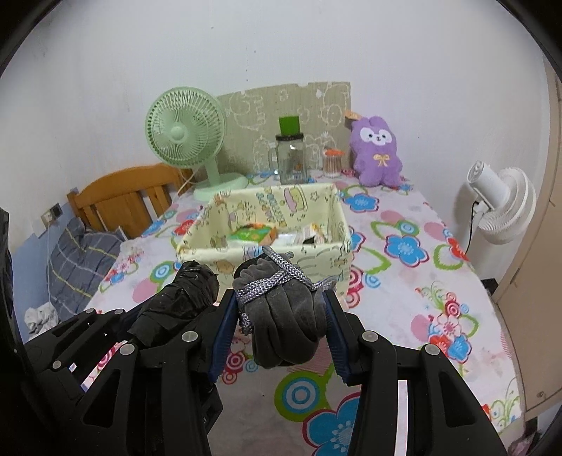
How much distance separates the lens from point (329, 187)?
0.32m

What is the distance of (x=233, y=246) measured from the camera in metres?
0.30

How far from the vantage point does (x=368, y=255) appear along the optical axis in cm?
32.1

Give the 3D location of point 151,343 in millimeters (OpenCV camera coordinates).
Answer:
(-65, 52, 86)

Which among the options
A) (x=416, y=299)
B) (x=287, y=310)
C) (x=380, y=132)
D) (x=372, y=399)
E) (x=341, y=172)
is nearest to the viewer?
(x=372, y=399)

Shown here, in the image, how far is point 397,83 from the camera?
1.469 feet

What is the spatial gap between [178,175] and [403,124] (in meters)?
0.78

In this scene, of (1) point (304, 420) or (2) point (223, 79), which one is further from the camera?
(2) point (223, 79)

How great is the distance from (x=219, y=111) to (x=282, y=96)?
234mm

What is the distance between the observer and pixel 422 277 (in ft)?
0.87

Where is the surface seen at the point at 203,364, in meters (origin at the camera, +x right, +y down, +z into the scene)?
(-0.027, 0.044, 0.064)

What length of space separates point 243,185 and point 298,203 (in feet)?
1.06

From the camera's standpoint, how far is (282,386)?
185 millimetres

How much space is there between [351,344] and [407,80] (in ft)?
2.40

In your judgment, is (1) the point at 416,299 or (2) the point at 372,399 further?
(1) the point at 416,299

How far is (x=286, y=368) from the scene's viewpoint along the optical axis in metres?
0.20

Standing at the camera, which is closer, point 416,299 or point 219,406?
point 219,406

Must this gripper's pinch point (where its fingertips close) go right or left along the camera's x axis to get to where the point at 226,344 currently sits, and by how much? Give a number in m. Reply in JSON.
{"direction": "left", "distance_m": 0.024}

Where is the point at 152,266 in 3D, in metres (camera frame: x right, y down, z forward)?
(-0.248, 0.052, 0.371)

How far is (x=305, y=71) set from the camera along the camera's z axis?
481mm

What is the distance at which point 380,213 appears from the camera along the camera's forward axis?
1.357 feet

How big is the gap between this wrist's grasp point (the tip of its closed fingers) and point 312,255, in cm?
8.8

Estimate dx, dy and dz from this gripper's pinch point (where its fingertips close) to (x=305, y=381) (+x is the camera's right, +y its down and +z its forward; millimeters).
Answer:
(25, 108, 57)

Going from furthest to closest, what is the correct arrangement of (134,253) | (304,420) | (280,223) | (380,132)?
(380,132)
(134,253)
(280,223)
(304,420)

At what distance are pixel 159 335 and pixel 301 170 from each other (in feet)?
1.69

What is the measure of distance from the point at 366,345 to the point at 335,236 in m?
0.20

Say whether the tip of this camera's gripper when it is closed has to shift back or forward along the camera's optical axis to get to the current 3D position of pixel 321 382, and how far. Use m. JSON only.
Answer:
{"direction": "forward", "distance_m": 0.053}
